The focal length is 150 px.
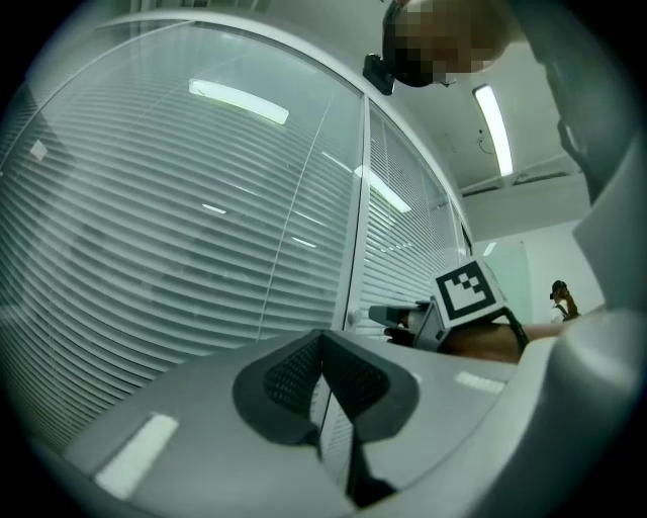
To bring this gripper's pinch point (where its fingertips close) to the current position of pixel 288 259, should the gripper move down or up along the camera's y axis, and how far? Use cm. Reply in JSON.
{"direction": "up", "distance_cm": 5.0}

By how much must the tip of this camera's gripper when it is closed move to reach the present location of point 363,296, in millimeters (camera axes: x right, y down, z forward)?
(84, 41, 241)

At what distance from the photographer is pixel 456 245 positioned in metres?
0.86

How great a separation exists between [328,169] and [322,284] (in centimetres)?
28.5

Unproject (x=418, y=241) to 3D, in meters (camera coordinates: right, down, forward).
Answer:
(0.364, -0.064, 0.541)

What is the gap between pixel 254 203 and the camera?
0.827 feet

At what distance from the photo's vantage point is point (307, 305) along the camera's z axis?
0.918ft

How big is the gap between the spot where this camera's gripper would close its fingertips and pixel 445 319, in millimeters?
115

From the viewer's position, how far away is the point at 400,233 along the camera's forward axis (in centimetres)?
48.1

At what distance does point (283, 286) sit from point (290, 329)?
0.08 metres

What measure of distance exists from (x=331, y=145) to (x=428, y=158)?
2.994 feet

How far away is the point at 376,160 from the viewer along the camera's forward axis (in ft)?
1.57

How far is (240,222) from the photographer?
23.6cm

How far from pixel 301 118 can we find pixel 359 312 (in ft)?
1.72

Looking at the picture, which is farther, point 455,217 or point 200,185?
point 455,217

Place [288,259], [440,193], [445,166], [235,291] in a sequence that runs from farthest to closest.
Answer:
1. [445,166]
2. [440,193]
3. [288,259]
4. [235,291]

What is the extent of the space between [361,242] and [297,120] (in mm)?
370

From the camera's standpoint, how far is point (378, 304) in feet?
1.24

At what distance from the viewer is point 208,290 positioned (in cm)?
19.6

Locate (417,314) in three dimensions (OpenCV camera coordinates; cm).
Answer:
(11.4, 7.0, 16.7)

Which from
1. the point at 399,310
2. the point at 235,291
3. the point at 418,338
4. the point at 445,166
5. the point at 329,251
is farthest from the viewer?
the point at 445,166

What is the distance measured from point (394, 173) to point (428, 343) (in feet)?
1.99

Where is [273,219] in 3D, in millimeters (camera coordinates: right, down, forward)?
(-95, -71, 269)

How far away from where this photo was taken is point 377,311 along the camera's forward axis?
216 millimetres

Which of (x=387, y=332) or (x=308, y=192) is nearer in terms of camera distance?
(x=387, y=332)

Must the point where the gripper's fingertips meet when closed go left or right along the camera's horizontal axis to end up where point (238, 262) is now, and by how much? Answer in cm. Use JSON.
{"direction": "left", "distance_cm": 14.8}
